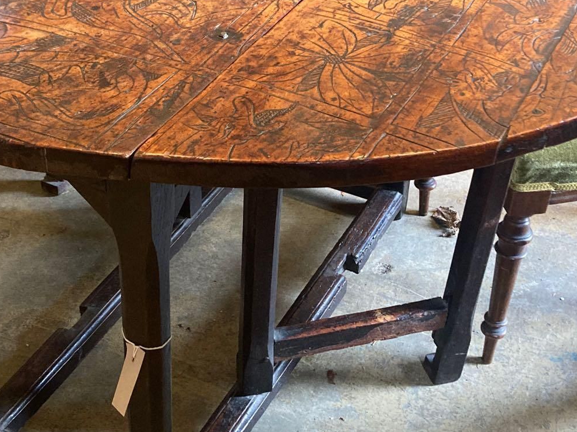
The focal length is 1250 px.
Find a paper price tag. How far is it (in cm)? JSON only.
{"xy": [128, 376], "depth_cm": 137.8}
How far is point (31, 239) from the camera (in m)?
2.126
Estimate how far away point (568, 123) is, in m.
1.212
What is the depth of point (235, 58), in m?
1.298
